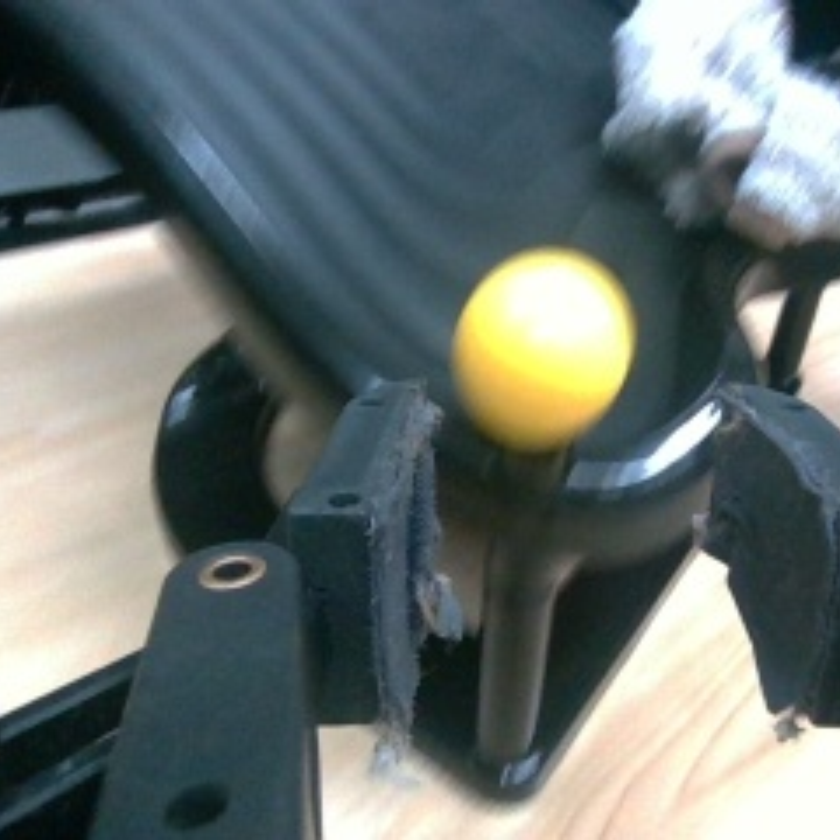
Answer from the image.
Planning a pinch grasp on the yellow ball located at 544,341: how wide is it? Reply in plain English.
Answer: For the yellow ball located at 544,341, the width is 0.029m.
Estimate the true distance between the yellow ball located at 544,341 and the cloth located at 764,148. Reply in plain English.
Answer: As the crow flies, the yellow ball located at 544,341 to the cloth located at 764,148 is 0.141m.
